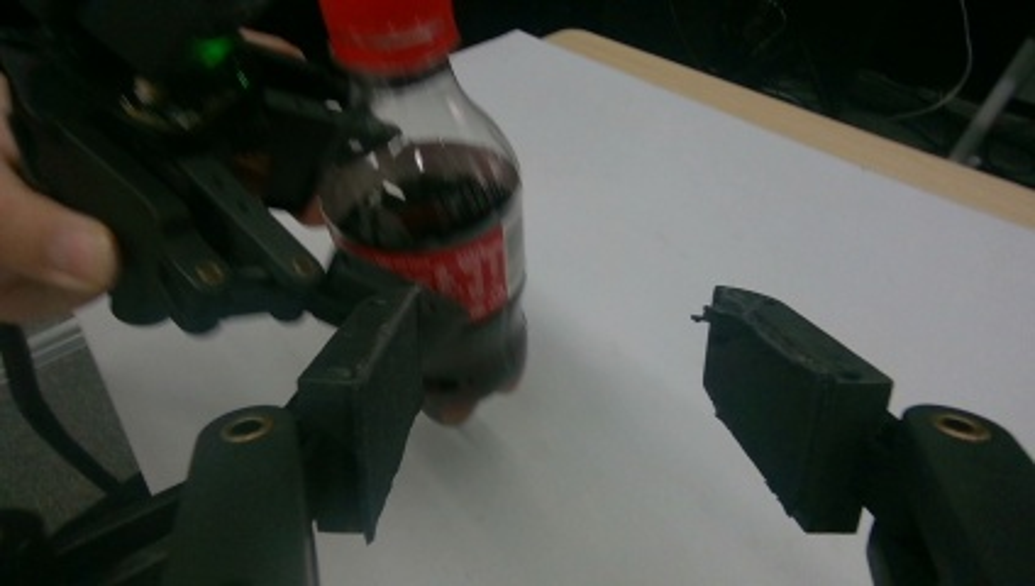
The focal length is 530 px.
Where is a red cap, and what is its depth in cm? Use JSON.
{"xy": [394, 35], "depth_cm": 12.6}
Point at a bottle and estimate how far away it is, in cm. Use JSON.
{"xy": [421, 201], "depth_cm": 14.5}
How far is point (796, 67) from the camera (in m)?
1.92
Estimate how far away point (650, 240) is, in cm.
35.9
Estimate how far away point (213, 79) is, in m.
0.15
